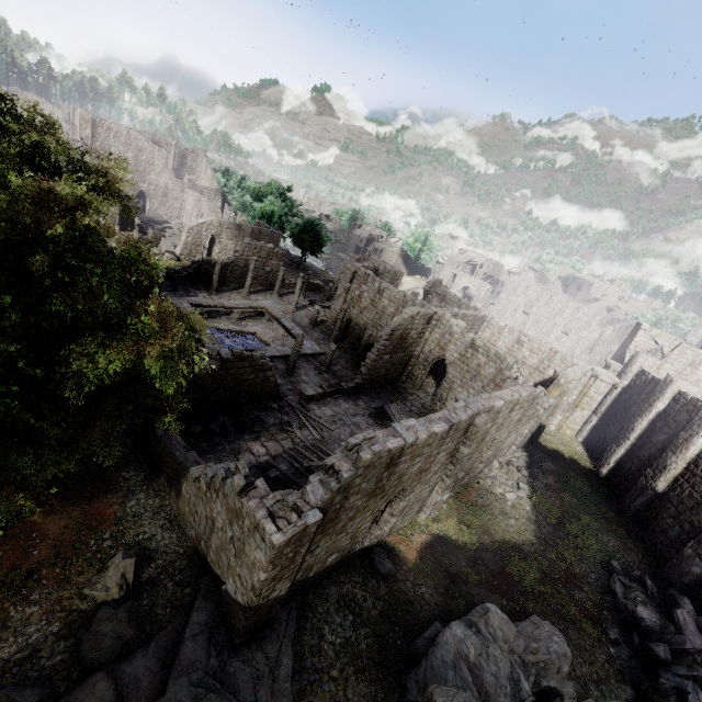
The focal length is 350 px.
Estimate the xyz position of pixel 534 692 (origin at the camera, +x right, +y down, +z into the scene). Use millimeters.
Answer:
(5193, 9658, 9922)

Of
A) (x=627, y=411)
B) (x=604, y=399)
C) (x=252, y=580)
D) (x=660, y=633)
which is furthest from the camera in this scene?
(x=604, y=399)

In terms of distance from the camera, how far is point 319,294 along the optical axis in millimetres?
44938

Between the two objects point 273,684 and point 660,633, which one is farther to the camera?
point 660,633

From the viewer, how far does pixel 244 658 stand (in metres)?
9.98

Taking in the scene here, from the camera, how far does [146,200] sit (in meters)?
59.7

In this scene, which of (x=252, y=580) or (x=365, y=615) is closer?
(x=252, y=580)

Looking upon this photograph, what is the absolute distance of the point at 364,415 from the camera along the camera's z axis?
24031mm

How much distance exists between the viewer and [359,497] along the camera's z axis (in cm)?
1076

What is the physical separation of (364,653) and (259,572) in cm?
585

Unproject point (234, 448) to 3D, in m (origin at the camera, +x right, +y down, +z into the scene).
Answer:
(-5.79, 4.81, 17.41)

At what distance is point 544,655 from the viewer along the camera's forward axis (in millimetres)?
10984

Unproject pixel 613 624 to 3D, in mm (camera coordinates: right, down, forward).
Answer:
(11039, 11500, 14750)

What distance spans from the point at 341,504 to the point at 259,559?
2584mm

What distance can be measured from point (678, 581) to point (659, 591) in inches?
44.2

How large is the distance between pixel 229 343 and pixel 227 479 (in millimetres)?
17674

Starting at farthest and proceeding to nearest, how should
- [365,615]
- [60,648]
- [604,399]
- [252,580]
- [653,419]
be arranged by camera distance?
1. [604,399]
2. [653,419]
3. [365,615]
4. [60,648]
5. [252,580]

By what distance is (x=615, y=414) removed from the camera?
2756cm

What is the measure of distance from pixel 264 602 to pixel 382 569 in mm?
5821

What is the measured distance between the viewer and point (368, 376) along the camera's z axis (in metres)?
26.0

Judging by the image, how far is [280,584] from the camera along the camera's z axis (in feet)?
31.1

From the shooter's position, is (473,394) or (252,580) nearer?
(252,580)

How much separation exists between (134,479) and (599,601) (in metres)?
21.1
